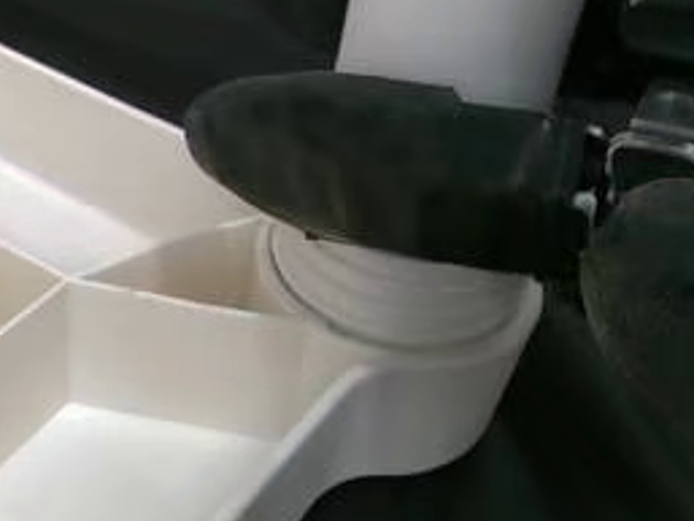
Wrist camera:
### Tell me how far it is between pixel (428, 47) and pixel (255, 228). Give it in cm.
4.7 centimetres

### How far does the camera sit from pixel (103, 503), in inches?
7.3 inches

